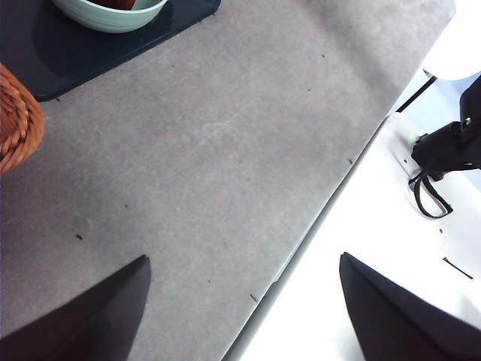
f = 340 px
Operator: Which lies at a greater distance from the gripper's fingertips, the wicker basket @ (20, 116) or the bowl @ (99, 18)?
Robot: the bowl
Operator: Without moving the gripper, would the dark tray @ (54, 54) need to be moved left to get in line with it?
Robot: no
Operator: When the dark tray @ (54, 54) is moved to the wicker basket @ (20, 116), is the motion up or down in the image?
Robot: down
